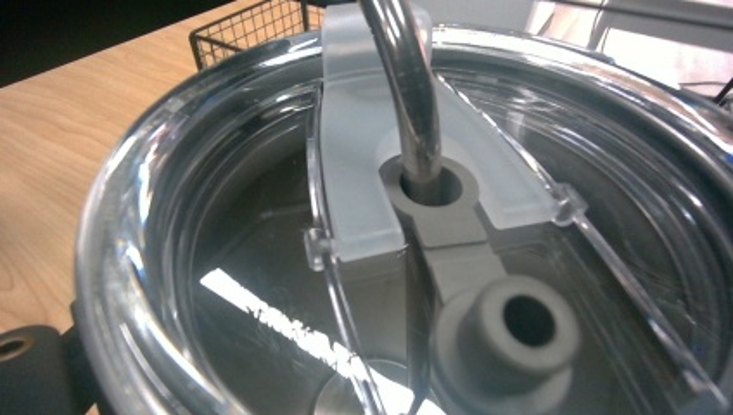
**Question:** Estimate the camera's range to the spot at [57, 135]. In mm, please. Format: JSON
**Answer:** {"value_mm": 336}

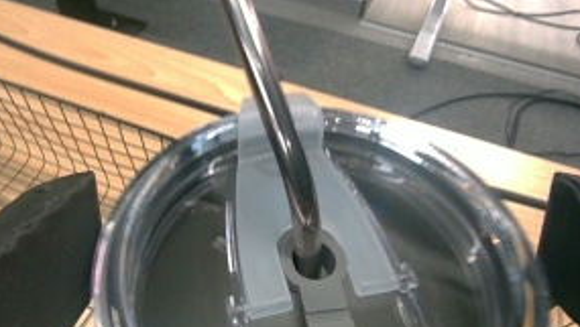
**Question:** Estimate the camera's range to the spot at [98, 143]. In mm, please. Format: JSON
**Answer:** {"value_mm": 326}

